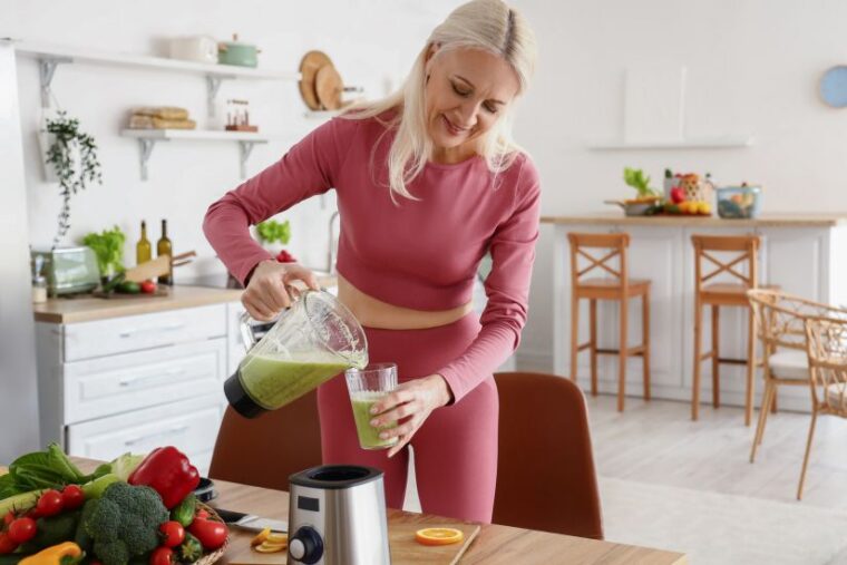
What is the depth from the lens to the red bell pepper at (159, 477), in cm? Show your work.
Edge pixels: (144, 458), (188, 496)
Physical size across the line of sight ≈ 6.9 cm
Size in pixels = √((188 − 144)² + (496 − 458)²) = 58 px
Focal length ≈ 1110 px
Distance from the camera = focal length × physical size ÷ size in pixels = 1110 × 6.9 ÷ 58 = 132.1 cm
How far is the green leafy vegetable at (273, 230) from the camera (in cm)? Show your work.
Edge pixels: (255, 231), (291, 231)
Physical size across the line of sight ≈ 16.8 cm
Size in pixels = 291 − 255 = 36 px
Distance from the camera = focal length × physical size ÷ size in pixels = 1110 × 16.8 ÷ 36 = 518.0 cm
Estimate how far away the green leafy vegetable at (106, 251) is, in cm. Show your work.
Edge pixels: (103, 229), (103, 277)
Physical size across the line of sight ≈ 19.0 cm
Size in pixels = 277 − 229 = 48 px
Distance from the camera = focal length × physical size ÷ size in pixels = 1110 × 19.0 ÷ 48 = 439.4 cm
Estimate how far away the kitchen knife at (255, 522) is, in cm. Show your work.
Edge pixels: (219, 516), (287, 529)
Physical size across the line of sight ≈ 9.8 cm
Size in pixels = √((287 − 219)² + (529 − 516)²) = 69 px
Distance from the camera = focal length × physical size ÷ size in pixels = 1110 × 9.8 ÷ 69 = 157.7 cm
